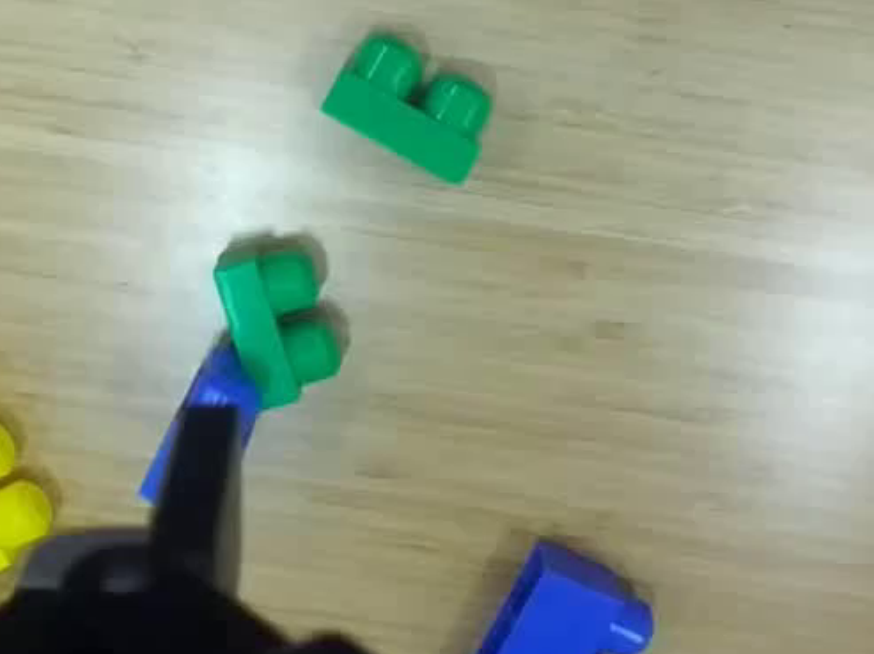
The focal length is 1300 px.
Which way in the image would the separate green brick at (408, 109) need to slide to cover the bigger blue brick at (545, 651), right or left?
right
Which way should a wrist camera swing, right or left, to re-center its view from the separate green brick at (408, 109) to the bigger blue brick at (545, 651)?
right
